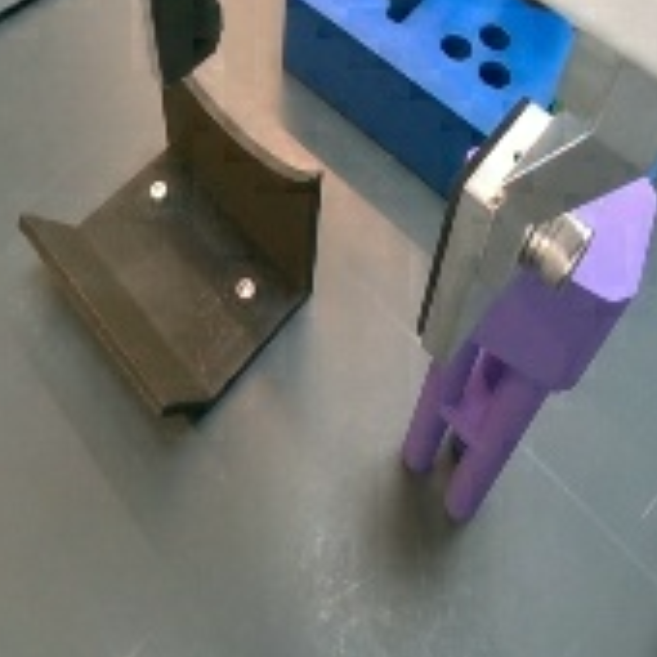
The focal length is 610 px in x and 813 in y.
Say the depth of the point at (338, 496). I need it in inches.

Close to 11.7 inches.

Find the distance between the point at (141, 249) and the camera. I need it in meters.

The point at (141, 249) sits about 0.337 meters away.

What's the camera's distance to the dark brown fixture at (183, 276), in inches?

13.1 inches from the camera.

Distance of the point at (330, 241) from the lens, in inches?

The camera is 14.2 inches from the point at (330, 241).

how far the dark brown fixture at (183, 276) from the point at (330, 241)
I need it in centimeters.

About 8.8 centimeters, straight-line.

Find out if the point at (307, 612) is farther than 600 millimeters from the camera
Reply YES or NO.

NO

